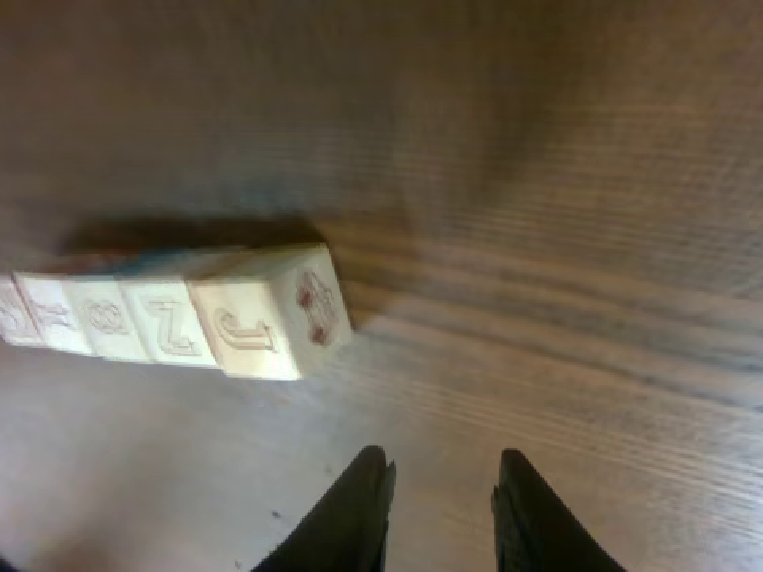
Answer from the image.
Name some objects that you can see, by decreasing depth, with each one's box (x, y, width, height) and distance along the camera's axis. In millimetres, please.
1. wooden letter block: [14, 273, 80, 83], 186 mm
2. wooden letter block: [67, 276, 86, 86], 173 mm
3. wooden letter block: [121, 251, 117, 116], 157 mm
4. wooden letter block: [189, 245, 162, 135], 139 mm

